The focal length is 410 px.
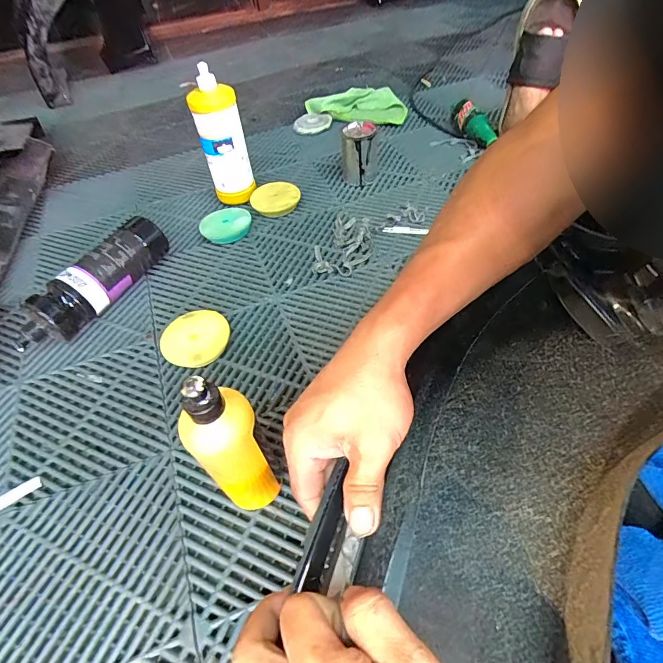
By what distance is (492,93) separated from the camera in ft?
3.504

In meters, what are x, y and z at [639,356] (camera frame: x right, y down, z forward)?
(0.261, 0.021, 0.344)

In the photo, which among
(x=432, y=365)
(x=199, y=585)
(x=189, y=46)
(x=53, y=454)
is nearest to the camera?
(x=432, y=365)

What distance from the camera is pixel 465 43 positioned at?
1.295 meters

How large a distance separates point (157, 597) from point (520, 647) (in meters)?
0.340

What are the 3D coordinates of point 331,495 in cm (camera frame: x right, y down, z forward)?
(0.0, 11.2, 27.8)

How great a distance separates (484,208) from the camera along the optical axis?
0.928 feet

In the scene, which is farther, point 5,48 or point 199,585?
point 5,48

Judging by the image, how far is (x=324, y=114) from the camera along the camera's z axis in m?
0.995

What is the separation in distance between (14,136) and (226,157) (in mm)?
563

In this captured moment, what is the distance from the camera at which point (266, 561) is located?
0.424m

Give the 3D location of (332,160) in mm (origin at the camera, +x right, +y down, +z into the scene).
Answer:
(3, -381, 908)

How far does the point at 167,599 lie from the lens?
409mm

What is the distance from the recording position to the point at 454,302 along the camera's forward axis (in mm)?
285

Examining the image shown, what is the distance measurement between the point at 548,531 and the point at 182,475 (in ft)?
1.286

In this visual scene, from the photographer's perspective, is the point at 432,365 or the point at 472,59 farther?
the point at 472,59

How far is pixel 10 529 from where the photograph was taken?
463 millimetres

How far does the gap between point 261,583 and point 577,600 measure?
29.1 centimetres

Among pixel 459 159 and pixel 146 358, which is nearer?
pixel 146 358

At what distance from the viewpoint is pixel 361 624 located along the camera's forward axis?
0.192 m

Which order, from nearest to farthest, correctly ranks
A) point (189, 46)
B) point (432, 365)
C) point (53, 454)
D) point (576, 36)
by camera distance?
point (432, 365) → point (53, 454) → point (576, 36) → point (189, 46)

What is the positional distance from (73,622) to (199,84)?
2.523 feet

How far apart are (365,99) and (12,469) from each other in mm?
1035
